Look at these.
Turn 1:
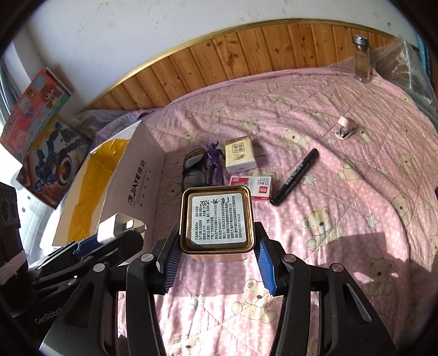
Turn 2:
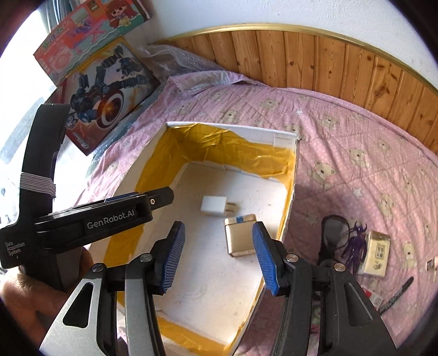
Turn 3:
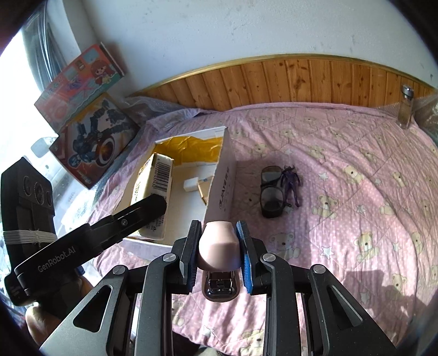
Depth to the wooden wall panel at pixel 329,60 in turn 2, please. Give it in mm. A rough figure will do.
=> 302 millimetres.
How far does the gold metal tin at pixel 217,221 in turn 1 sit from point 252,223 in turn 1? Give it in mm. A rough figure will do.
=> 22 millimetres.
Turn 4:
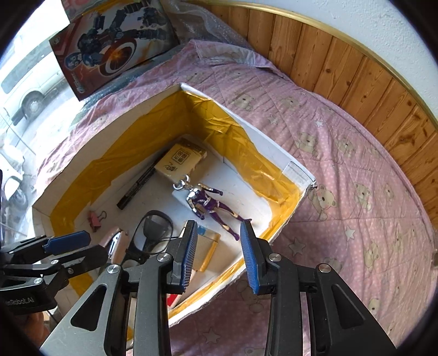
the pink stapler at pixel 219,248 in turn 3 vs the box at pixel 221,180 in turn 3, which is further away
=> The box.
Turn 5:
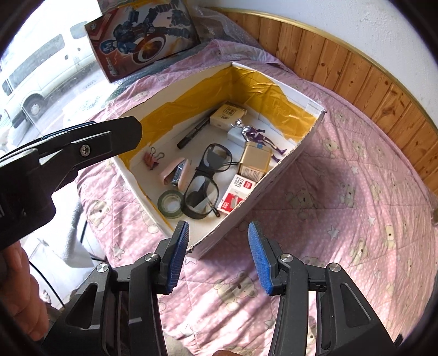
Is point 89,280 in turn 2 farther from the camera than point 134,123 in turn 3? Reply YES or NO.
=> NO.
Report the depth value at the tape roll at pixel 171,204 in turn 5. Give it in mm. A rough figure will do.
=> 271 millimetres.
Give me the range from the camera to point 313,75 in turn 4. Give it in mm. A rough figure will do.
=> 358 millimetres.
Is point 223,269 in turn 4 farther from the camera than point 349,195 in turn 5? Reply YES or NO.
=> NO.
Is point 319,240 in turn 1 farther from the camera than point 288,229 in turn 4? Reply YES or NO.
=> NO.
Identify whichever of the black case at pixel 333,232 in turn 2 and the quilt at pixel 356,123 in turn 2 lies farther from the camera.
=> The quilt.
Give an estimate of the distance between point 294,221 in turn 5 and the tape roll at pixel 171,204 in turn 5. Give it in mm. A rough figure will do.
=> 209 millimetres.
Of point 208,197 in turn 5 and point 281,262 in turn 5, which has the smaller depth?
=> Point 281,262 in turn 5.
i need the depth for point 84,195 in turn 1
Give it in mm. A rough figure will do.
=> 359 millimetres.
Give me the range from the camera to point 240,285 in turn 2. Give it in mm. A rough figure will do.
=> 219 millimetres.
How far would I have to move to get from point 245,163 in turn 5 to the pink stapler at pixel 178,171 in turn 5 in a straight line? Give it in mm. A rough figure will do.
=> 112 millimetres.
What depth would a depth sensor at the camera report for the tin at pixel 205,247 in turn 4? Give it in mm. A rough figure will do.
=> 189 millimetres.
